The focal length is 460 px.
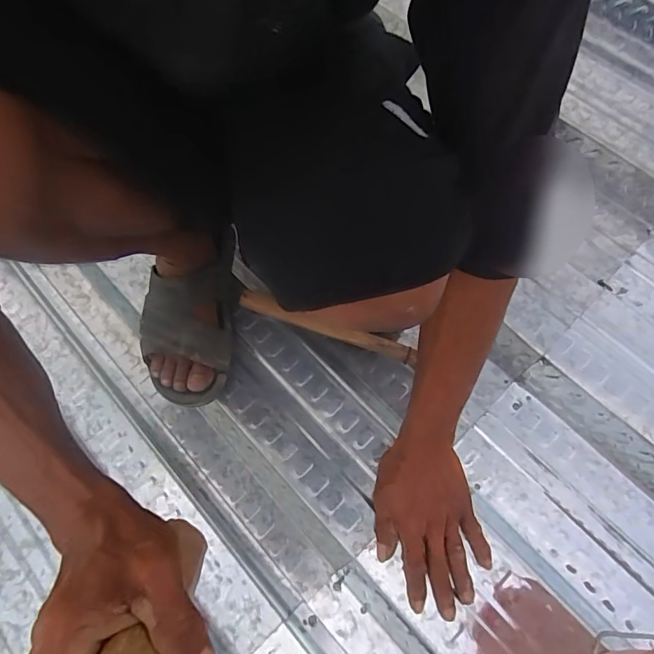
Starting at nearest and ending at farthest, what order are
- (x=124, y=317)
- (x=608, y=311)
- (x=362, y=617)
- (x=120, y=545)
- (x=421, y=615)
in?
(x=120, y=545) < (x=421, y=615) < (x=362, y=617) < (x=608, y=311) < (x=124, y=317)

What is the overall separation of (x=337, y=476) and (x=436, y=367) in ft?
0.643

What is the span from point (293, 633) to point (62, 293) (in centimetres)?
55.8

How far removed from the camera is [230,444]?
0.592 m

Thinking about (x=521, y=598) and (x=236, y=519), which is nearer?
(x=521, y=598)

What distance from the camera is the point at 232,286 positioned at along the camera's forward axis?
61.6 centimetres

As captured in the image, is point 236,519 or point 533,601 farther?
point 236,519

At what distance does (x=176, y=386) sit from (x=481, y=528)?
0.378 m

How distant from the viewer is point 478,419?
1.919 ft

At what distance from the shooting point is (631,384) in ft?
1.765

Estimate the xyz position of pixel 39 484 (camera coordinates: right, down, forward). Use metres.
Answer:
(-0.181, 0.099, 0.288)

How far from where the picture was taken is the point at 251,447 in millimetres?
589

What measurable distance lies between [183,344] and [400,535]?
0.321 meters

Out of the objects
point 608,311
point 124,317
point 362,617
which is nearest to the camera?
point 362,617

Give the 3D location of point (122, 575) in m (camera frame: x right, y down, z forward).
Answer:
(-0.106, 0.128, 0.236)

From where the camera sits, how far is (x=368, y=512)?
51.2cm

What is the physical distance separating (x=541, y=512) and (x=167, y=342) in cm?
49.0

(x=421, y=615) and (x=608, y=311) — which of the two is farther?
(x=608, y=311)

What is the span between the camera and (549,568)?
52.1 centimetres

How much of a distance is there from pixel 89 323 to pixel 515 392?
600 millimetres

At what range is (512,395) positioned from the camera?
1.957ft

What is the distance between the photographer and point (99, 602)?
8.82 inches

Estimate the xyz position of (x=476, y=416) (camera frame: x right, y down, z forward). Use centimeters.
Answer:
(19.2, 11.6, 58.8)
